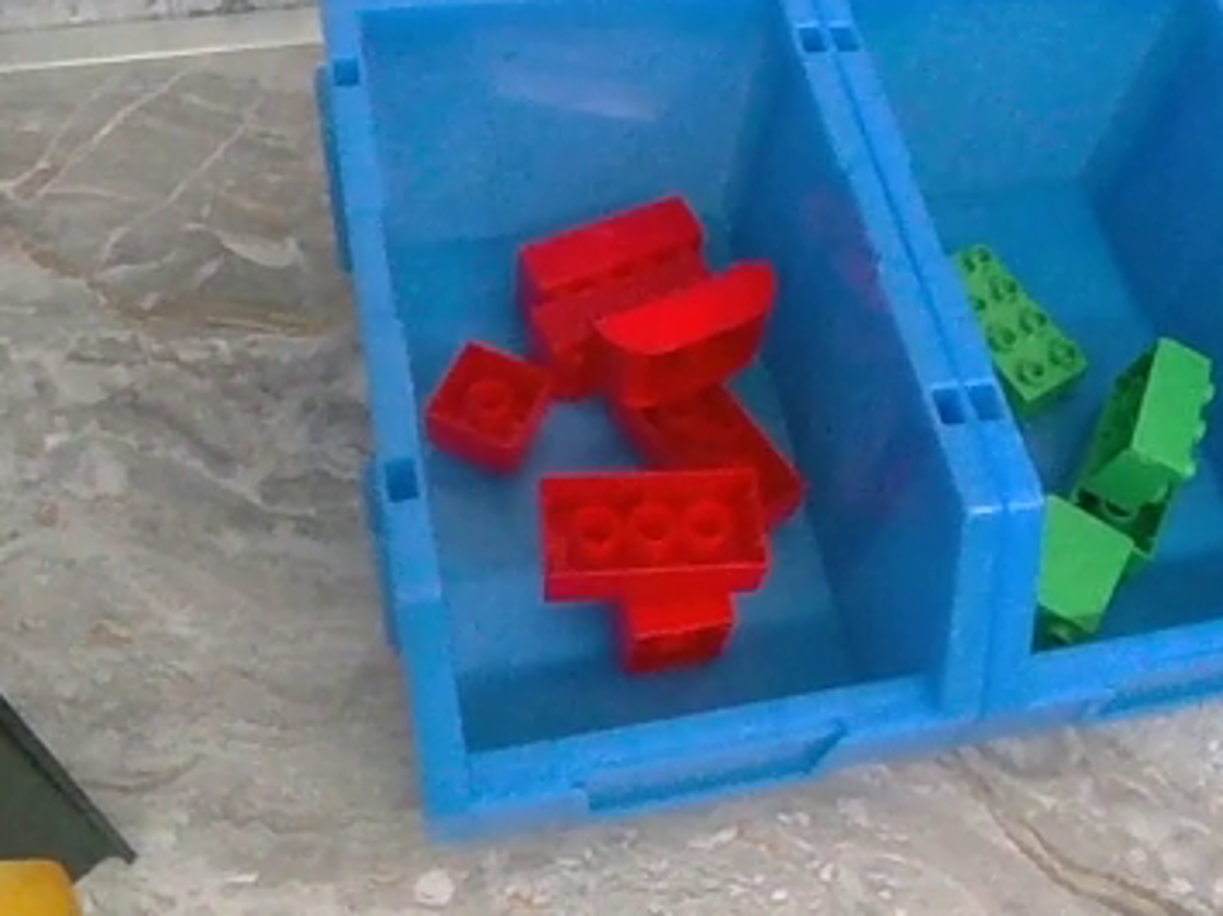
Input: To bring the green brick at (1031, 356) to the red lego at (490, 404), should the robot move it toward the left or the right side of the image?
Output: Left.
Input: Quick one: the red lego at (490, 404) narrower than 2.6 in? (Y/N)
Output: Y.
